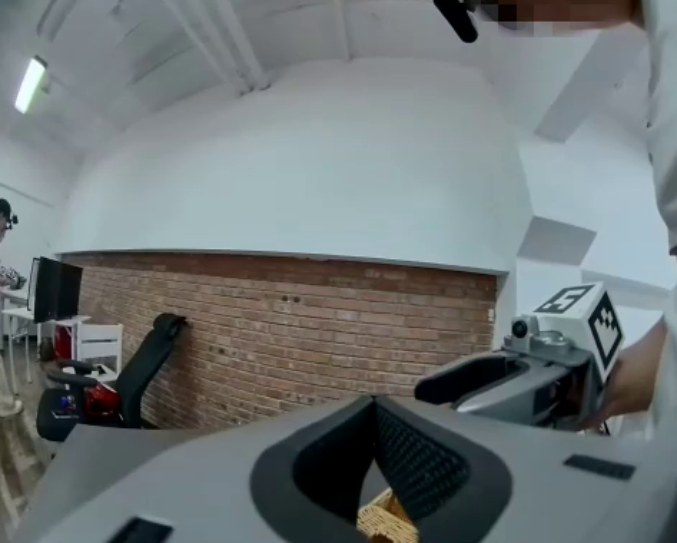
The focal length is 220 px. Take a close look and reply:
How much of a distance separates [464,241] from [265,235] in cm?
103.5

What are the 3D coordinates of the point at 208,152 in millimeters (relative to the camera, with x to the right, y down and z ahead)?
(-998, -902, 1452)

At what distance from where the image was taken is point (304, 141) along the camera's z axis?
50.02 inches

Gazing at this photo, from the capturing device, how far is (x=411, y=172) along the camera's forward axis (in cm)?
107.9

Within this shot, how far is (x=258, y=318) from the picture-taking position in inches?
49.28

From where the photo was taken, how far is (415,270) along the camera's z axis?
1.12 m

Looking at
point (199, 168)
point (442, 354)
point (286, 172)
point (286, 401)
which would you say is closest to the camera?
point (442, 354)

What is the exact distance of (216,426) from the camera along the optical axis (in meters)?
1.18

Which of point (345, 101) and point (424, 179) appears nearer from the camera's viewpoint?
point (424, 179)

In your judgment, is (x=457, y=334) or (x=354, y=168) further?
(x=354, y=168)

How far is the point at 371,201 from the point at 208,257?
114.7 centimetres

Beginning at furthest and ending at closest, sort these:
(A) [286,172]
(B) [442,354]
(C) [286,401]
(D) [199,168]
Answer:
(D) [199,168], (A) [286,172], (C) [286,401], (B) [442,354]

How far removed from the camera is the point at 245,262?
134.3 centimetres

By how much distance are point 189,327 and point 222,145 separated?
131.5 centimetres

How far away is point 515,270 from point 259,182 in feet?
4.86

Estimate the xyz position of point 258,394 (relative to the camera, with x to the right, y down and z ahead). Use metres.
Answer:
(-0.497, 0.726, 1.162)

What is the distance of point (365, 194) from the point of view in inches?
43.46

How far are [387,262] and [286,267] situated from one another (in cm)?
58.6

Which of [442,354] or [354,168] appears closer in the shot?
[442,354]

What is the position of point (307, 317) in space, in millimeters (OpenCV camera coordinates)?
(-178, 254, 1191)

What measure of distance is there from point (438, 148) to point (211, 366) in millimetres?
1935

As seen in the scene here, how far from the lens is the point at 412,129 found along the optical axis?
3.740 ft

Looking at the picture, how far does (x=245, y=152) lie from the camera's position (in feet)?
4.45
